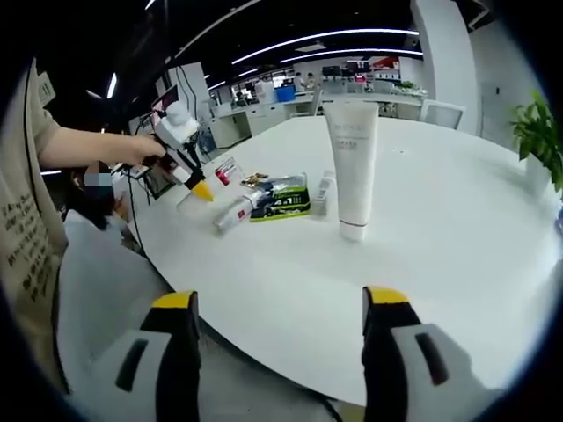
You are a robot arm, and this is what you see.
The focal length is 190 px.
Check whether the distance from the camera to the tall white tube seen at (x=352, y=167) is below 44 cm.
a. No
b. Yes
b. Yes
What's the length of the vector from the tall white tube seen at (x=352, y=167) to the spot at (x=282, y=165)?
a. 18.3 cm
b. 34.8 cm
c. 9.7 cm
b. 34.8 cm
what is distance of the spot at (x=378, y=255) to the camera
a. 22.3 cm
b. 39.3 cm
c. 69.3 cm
a. 22.3 cm
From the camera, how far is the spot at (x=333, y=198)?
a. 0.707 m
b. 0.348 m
b. 0.348 m
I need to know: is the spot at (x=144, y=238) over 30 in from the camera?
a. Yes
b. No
b. No
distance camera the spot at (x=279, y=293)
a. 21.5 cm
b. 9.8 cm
a. 21.5 cm
